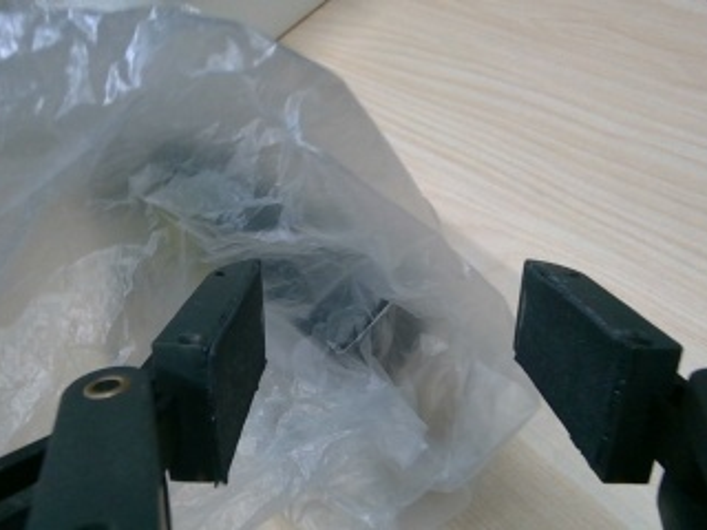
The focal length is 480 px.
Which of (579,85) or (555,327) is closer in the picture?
(555,327)

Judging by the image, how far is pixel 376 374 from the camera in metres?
0.218

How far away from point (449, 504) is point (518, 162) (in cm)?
18.3

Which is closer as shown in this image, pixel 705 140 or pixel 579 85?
pixel 705 140

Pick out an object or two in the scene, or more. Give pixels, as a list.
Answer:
- bag (49, 199)

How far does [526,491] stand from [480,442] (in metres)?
0.024

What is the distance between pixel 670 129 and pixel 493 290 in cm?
14.1

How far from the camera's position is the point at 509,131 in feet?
0.941

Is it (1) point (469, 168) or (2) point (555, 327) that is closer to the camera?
(2) point (555, 327)

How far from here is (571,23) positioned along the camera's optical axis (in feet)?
1.071

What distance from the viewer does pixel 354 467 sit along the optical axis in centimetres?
19.4

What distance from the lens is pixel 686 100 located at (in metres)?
0.270

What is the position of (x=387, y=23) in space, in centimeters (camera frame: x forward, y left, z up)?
(37.6, -2.7, 19.0)

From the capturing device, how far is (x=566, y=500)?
178 millimetres

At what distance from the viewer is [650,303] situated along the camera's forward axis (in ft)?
0.696

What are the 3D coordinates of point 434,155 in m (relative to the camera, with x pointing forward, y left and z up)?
(0.288, -0.048, 0.066)

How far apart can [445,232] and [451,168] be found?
0.047 m

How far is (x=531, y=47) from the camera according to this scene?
1.055 feet
